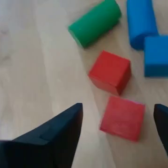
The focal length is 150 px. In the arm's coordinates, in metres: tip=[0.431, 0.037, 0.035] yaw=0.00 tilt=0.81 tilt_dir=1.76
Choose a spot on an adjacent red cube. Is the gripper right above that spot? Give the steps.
Adjacent red cube: pixel (110, 72)
Going straight down, the gripper lands at: (121, 115)
Offset right in the image ~ -0.008 m
Offset up in the image ~ 0.039 m
Image right, in the arm's axes = (cos(yaw), sin(yaw)) = (cos(0.00), sin(0.00)) = (1.000, 0.000)
Image up, in the arm's axes = (-sin(yaw), cos(yaw)) = (0.000, 1.000)
Move = offset right * image right + offset up * image up = -0.008 * (1.000, 0.000) + 0.039 * (0.000, 1.000) = (-0.008, 0.039) m
New position = tip + move = (0.431, 0.037) + (-0.008, 0.039) = (0.423, 0.076) m
Length of the move = sqrt((-0.008)**2 + 0.039**2) = 0.040 m
Lined up (within 0.02 m)? 0.040 >= 0.02, so no
